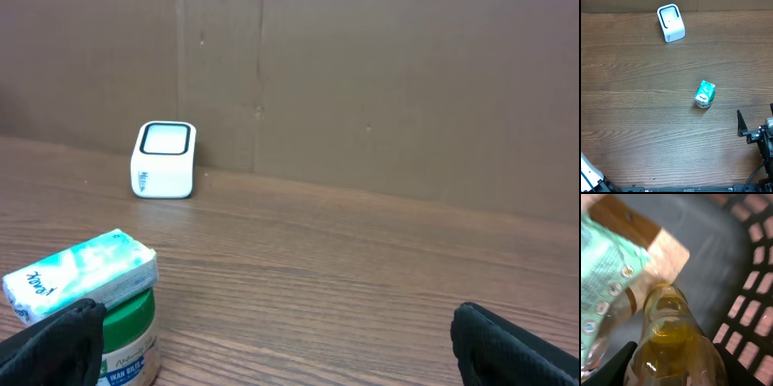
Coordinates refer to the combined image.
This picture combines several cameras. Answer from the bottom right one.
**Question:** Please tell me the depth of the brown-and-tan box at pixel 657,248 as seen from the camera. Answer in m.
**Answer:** Looks like 0.185m.

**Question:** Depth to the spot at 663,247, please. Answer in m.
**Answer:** The spot at 663,247 sits about 0.189m away.

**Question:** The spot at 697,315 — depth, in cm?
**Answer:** Roughly 21.9cm from the viewpoint.

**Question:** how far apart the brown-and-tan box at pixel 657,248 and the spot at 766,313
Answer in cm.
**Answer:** Roughly 12.4cm in a straight line.

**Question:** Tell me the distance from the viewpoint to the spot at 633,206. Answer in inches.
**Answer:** 7.3in or so.

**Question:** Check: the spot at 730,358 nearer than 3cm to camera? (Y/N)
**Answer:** N

